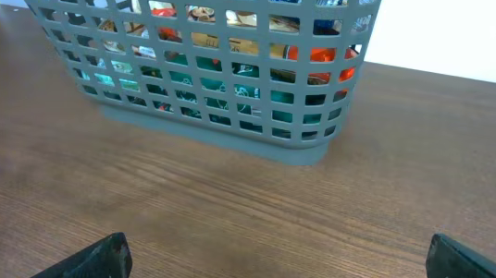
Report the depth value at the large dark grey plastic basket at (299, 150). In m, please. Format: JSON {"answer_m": 0.338}
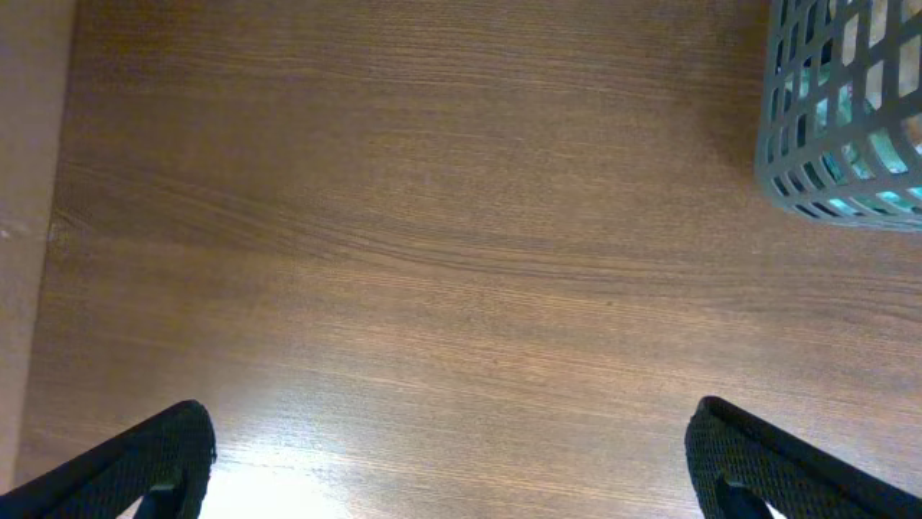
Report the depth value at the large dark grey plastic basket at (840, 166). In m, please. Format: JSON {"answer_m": 0.251}
